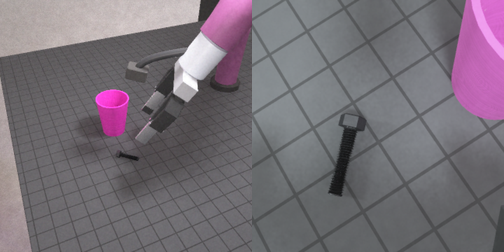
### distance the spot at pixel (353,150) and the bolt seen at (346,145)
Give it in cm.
1.3

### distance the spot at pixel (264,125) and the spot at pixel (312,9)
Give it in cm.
9.5

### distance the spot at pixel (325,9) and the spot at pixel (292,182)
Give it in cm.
12.9

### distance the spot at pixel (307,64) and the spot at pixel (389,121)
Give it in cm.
7.3

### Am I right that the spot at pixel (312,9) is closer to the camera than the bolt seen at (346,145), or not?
No.

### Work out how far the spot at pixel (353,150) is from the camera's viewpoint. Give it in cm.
19.4

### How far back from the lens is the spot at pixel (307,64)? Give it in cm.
20.7

